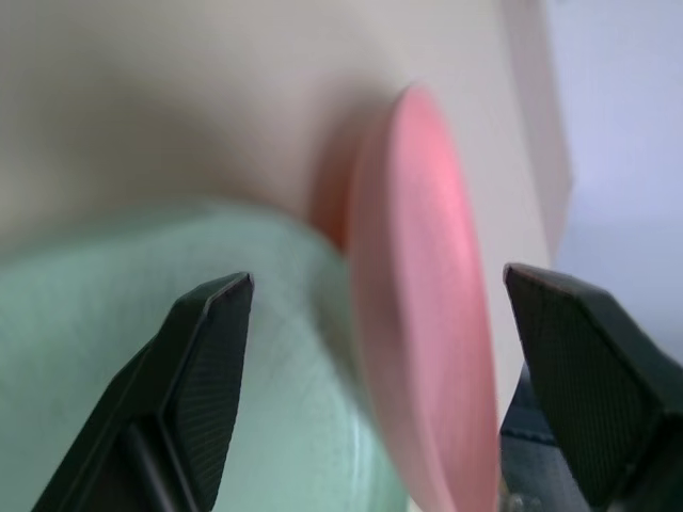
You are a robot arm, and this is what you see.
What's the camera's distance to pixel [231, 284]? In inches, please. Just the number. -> 3.5
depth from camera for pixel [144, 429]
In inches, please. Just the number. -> 2.3
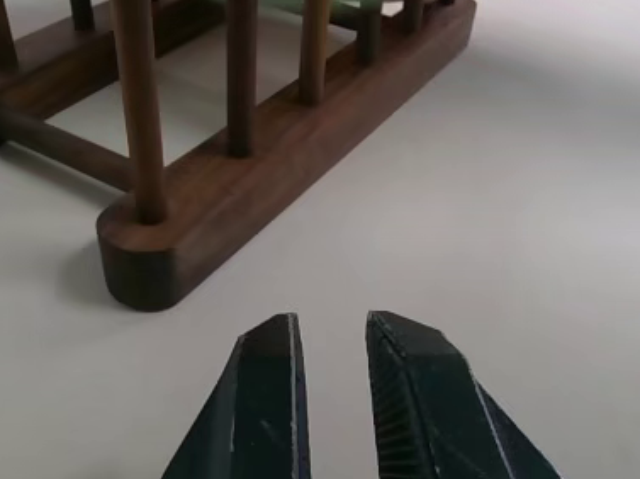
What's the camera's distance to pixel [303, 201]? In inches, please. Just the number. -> 8.3
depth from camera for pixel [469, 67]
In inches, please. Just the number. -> 11.7
